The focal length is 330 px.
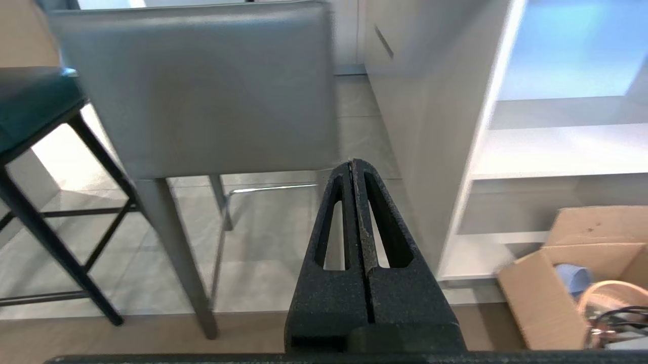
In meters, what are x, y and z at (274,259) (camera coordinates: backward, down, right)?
(-1.059, 0.247, -0.165)

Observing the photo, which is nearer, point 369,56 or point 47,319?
point 47,319

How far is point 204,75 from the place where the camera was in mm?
450

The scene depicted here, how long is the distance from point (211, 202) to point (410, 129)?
81.0cm

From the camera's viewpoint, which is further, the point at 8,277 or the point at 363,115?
the point at 363,115

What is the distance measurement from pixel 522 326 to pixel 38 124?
3.714 feet

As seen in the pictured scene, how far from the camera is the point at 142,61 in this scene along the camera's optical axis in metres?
0.436

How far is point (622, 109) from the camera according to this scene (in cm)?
81.7

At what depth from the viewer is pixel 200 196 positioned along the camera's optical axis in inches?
52.32

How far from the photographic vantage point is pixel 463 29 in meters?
0.610

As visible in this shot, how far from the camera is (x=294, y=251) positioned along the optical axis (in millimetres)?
1078

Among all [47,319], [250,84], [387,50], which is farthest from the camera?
[387,50]

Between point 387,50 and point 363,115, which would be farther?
point 363,115

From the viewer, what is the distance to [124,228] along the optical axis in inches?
47.31

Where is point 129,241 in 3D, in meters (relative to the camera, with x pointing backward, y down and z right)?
(-1.146, 0.208, -0.694)

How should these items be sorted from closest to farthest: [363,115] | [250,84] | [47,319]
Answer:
[250,84] < [47,319] < [363,115]

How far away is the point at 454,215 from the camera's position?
2.316 ft

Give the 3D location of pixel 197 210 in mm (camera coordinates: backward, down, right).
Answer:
(-1262, 105, -498)

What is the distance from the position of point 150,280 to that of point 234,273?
266 millimetres

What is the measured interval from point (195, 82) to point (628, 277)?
1066 millimetres

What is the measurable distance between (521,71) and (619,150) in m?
0.297

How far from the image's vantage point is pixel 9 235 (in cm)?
116.5

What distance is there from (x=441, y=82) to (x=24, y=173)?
151.5cm
